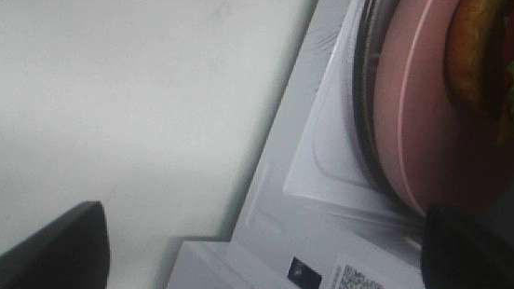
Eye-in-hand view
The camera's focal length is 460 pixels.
Question: If I'm the end effector, what's the offset to the burger at (505, 39) from my fingertips, in cm? Tell me briefly.
Answer: 16.5 centimeters right, 0.6 centimeters up and 20.8 centimeters forward.

